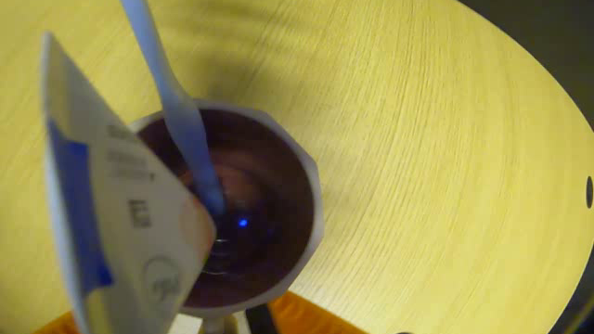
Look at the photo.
What depth would a depth sensor at the camera report for the surface at (x=11, y=4)? about 18.1 centimeters
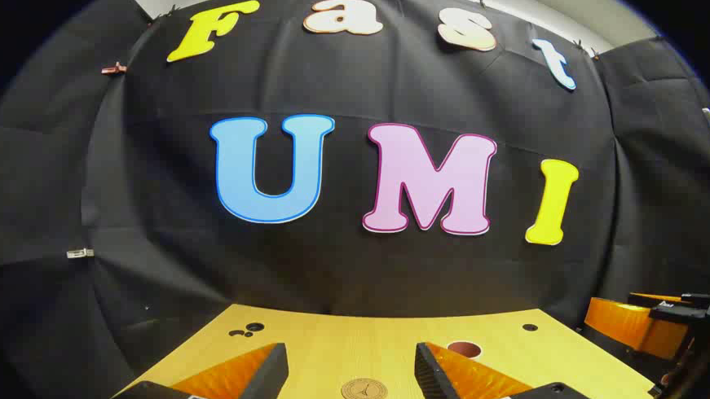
What depth would a depth sensor at the camera report for the desktop at (x=323, y=339)? about 55.8 centimeters
